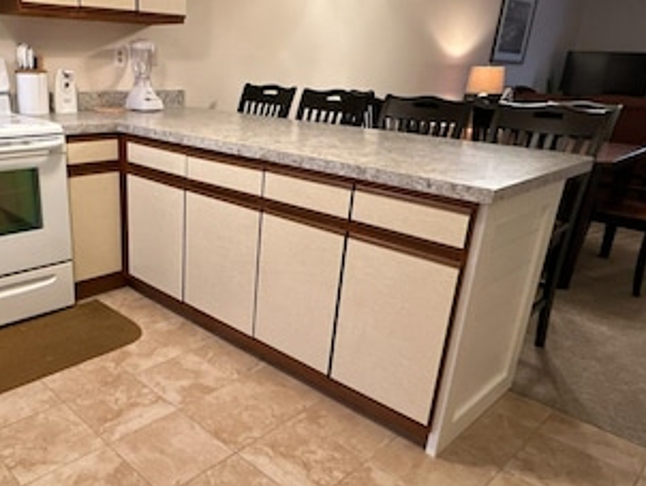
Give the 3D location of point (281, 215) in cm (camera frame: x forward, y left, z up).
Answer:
(205, 18, 10)

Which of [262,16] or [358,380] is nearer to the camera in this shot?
[358,380]

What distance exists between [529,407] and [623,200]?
2.13m

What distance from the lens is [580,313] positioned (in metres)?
3.23

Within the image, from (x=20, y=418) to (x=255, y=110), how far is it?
2355mm

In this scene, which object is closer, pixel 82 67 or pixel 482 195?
pixel 482 195

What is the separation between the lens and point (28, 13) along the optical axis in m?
2.30

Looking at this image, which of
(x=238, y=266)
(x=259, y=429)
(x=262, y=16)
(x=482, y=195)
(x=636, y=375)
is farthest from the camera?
(x=262, y=16)

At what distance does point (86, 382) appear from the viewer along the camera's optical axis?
6.51ft

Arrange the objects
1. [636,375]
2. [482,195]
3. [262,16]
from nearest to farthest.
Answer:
[482,195] → [636,375] → [262,16]

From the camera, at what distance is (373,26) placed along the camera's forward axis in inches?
195

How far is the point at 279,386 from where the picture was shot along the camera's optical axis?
2.17 metres

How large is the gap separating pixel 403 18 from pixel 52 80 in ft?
11.6

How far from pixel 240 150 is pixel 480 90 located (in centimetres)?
483

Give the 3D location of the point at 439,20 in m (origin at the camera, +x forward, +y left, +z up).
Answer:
(5.76, -1.03, 2.17)

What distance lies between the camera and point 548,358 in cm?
271

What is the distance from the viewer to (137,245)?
8.81ft

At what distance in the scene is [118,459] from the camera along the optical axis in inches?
64.1

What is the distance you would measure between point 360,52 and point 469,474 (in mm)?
3867

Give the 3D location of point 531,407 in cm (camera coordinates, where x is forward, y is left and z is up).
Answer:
(231, -77, -65)

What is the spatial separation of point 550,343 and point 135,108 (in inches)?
96.6

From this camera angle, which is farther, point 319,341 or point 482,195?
point 319,341

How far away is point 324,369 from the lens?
2081mm
